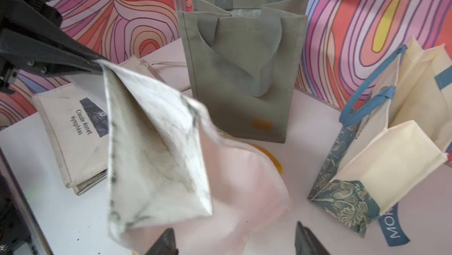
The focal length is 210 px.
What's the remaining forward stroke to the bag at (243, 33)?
Close to 37.4 cm.
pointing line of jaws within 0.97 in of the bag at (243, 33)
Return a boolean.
false
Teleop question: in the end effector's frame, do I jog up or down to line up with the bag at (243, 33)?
It's up in the gripper's frame.
